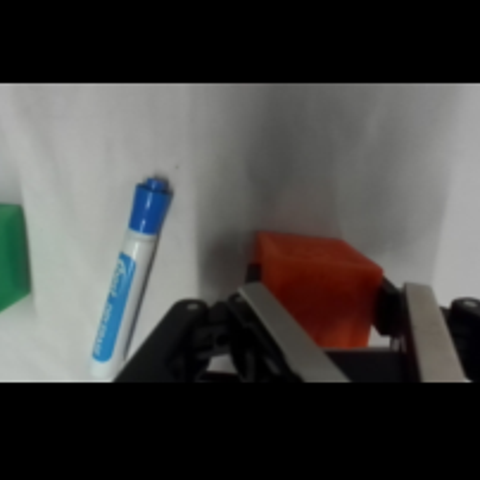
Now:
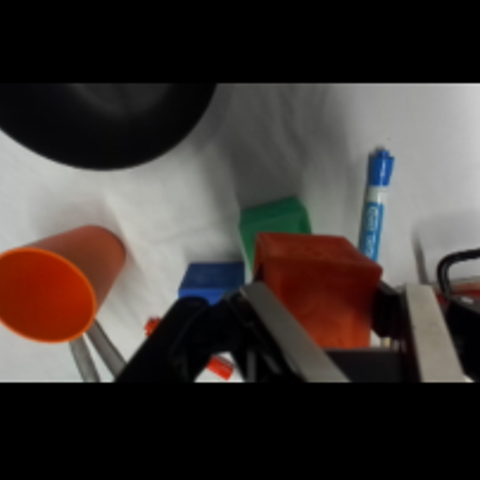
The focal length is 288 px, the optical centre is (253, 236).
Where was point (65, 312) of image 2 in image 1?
out of view
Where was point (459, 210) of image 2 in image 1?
hidden
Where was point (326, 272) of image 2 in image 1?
moved
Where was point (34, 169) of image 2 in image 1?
out of view
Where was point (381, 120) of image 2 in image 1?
[169, 134]
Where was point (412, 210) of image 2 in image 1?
[197, 284]
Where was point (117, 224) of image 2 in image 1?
out of view
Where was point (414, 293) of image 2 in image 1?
on the gripper
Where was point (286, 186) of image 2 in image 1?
[2, 185]
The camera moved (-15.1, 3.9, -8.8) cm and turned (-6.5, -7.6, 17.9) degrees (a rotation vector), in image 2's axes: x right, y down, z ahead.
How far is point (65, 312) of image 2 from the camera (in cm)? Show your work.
Match in image 1: out of view, so can't triangulate
Estimated depth ≈ 24.4 cm
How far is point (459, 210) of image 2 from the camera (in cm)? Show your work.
Match in image 1: hidden, so can't triangulate
Estimated depth ≈ 26.7 cm
